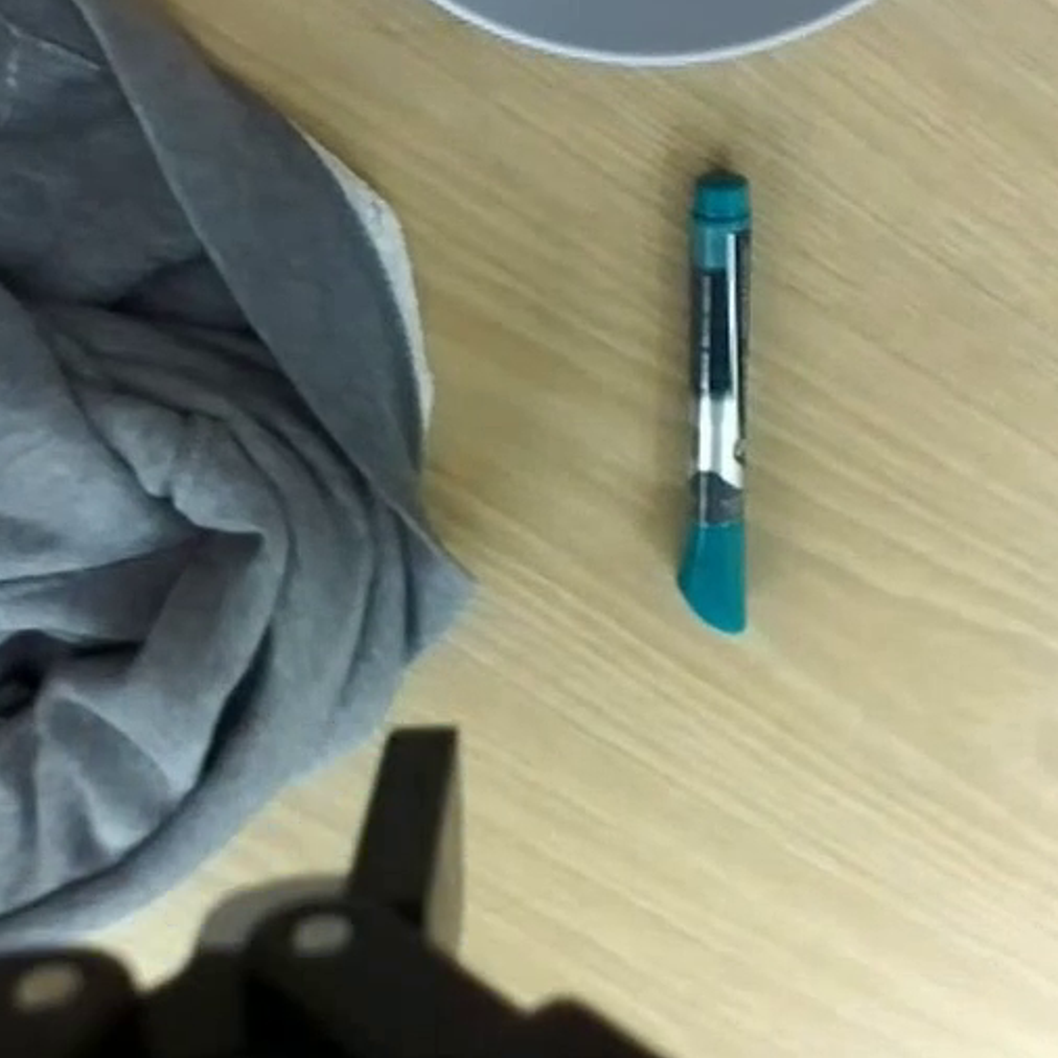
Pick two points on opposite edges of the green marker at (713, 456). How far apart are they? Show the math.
Real size ≈ 13.2 cm
Edges: (712, 628), (717, 168)
Size in pixels = √((717 − 712)² + (628 − 168)²) = 460 px
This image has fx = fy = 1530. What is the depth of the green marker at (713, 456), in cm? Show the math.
Depth = focal length × real size / size in pixels = 1530 × 13.2 / 460 = 43.9 cm
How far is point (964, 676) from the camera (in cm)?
48.0
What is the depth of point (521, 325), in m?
0.42
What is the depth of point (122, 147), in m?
0.39
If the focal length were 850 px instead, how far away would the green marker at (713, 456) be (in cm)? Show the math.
Depth = focal length × real size / size in pixels = 850 × 13.2 / 460 = 24.4 cm
